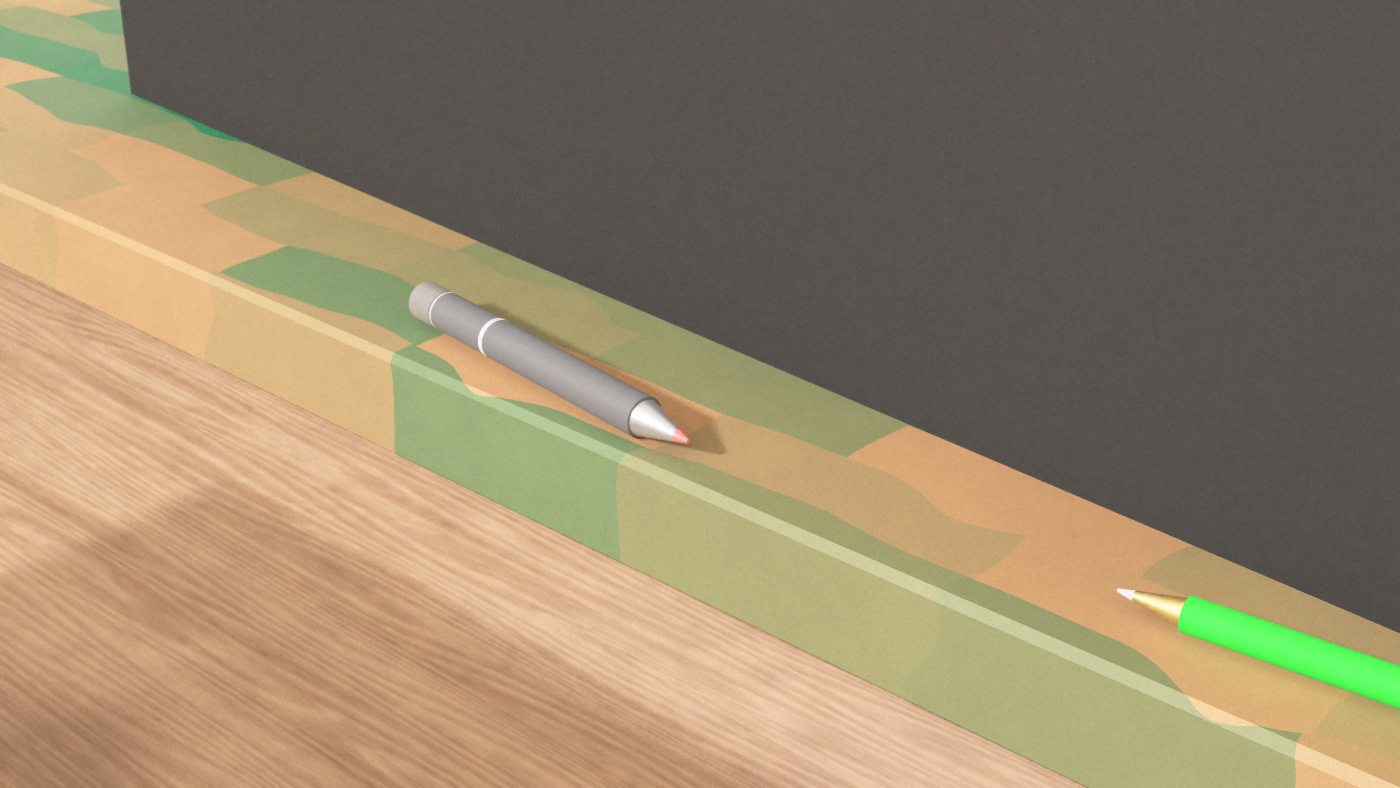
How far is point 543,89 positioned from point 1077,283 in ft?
0.578

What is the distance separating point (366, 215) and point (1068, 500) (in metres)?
0.255

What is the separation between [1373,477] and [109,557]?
6.020ft

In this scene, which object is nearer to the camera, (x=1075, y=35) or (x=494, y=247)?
(x=1075, y=35)

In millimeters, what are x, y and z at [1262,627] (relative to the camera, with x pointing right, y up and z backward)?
(105, -44, -341)

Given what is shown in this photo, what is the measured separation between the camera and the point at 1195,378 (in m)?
0.370

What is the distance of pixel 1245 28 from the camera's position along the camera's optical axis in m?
0.339

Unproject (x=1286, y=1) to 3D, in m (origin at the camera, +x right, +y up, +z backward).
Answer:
(0.107, 0.071, -0.332)

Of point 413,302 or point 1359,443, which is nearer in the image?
point 1359,443

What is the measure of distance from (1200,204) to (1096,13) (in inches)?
1.70

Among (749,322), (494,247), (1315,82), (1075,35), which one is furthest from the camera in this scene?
(494,247)

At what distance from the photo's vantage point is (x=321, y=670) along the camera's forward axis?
1810 mm

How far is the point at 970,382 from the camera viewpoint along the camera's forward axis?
0.415m

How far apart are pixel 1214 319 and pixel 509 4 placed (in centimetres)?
22.4

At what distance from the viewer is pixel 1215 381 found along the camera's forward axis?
367 mm

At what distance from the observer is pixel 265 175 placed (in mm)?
593

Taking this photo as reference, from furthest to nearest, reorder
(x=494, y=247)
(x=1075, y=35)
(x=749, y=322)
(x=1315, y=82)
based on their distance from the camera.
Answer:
(x=494, y=247), (x=749, y=322), (x=1075, y=35), (x=1315, y=82)

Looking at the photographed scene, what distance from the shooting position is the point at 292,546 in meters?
2.028

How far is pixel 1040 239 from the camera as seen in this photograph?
388 mm

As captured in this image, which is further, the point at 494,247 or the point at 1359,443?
the point at 494,247

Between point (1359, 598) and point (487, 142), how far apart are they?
0.904 feet

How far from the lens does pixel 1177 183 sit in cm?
36.0

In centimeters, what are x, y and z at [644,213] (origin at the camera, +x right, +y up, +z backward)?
(-1.5, 4.8, -48.1)
